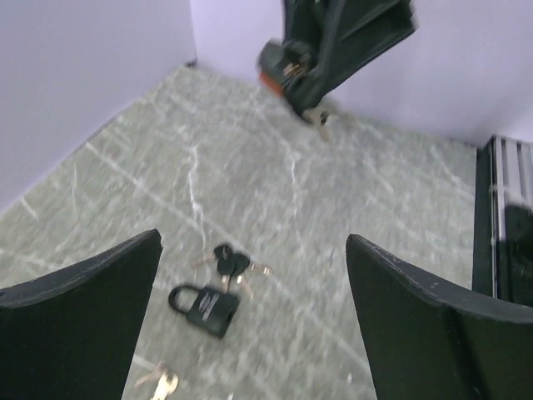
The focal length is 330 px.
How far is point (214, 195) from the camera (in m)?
0.552
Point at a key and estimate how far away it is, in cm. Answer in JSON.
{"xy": [167, 385], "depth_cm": 37.3}
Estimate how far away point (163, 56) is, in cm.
73.8
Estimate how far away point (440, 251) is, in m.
0.501
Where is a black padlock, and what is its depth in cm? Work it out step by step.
Pixel: (213, 308)
Endpoints: (192, 323), (210, 287)
Size in pixels = √((210 - 192)² + (323 - 287)²) = 40 px
True size ≈ 4.9 cm
Depth = focal length × true size / size in pixels = 330 × 4.9 / 40 = 40.4 cm
